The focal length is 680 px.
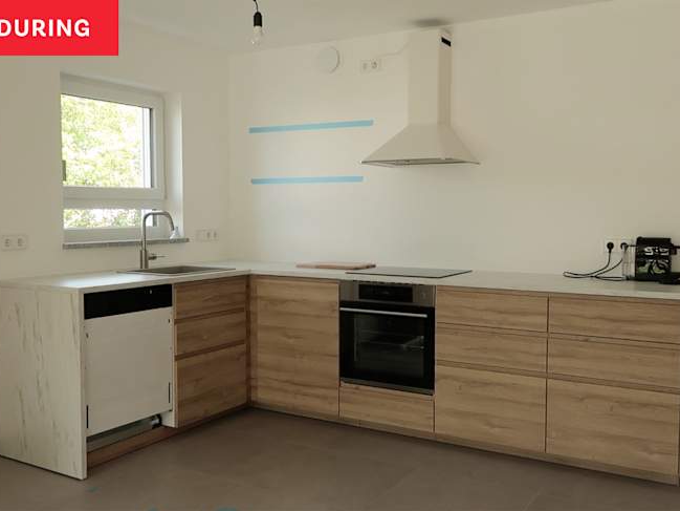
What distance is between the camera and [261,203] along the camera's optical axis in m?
4.85

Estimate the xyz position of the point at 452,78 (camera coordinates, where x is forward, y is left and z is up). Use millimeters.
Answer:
(4069, -674, 1065)

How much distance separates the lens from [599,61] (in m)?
3.63

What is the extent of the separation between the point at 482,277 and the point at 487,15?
1503 mm

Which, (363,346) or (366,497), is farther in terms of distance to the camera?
(363,346)

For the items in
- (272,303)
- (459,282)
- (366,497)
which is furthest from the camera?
(272,303)

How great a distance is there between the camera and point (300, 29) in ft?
13.8

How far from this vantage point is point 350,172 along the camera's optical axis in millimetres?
4468

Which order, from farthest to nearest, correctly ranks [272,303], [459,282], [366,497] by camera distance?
[272,303], [459,282], [366,497]

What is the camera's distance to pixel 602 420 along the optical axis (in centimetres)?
309

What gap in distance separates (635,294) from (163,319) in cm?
231

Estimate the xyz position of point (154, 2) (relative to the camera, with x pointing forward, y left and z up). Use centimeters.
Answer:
(368, 100, 137)

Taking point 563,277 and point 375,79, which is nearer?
point 563,277

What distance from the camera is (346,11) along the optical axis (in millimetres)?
3795

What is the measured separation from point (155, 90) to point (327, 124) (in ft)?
3.74

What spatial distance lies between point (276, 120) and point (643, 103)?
238 cm

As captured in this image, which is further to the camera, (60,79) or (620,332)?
(60,79)

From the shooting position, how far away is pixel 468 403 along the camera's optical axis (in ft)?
11.2

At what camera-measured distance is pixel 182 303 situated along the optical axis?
144 inches

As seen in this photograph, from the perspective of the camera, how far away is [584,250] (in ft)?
12.2

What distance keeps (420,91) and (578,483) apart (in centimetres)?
228

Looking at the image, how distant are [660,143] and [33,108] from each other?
3281 millimetres

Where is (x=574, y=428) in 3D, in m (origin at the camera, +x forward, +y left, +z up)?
(3.15, -1.10, -0.81)
